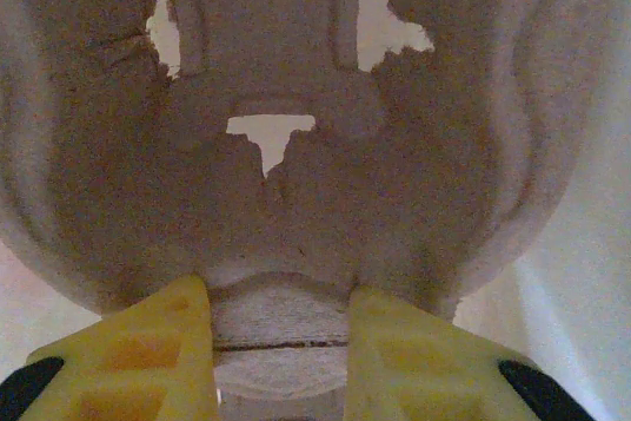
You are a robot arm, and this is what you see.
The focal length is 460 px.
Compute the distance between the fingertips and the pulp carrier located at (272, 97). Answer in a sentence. Measured at the fingertips, my distance to the pulp carrier located at (272, 97) is 49 mm.
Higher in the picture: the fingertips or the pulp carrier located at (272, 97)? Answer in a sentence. The pulp carrier located at (272, 97) is higher in the picture.
